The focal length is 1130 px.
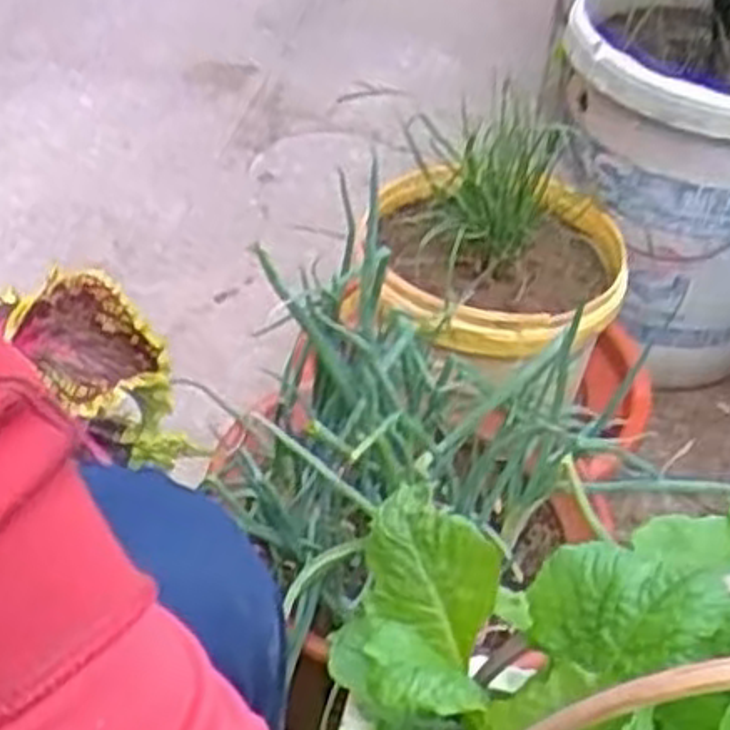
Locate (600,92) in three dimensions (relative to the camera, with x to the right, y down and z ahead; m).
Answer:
(0.211, -0.243, 1.036)

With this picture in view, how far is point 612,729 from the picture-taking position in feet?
1.271

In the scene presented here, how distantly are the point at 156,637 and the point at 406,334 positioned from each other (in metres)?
0.465

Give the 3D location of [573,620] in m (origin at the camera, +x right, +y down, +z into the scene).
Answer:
(0.088, 0.107, 0.468)

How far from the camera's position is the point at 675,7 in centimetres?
121.1

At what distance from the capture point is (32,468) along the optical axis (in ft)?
0.886

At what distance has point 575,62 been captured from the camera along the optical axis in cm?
111.4

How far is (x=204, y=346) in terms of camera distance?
1.248 metres

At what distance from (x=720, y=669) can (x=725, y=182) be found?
75.5 cm

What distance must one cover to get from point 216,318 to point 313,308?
60.3cm

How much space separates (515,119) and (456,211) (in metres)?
0.087

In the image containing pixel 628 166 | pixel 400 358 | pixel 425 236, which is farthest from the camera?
pixel 628 166

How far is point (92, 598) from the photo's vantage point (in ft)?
0.863

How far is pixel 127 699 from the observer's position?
0.257 meters

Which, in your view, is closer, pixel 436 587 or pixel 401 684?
pixel 401 684

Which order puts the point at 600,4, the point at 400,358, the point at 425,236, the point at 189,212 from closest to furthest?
the point at 400,358 → the point at 425,236 → the point at 600,4 → the point at 189,212

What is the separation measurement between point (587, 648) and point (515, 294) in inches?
21.34

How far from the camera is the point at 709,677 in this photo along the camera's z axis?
1.204ft

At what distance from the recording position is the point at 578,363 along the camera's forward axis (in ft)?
3.090

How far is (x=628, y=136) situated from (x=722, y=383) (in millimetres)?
357

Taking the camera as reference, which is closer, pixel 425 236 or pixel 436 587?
pixel 436 587

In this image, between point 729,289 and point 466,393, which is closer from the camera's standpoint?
point 466,393

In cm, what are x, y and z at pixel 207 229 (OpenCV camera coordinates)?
(-18.4, -15.8, 133.3)
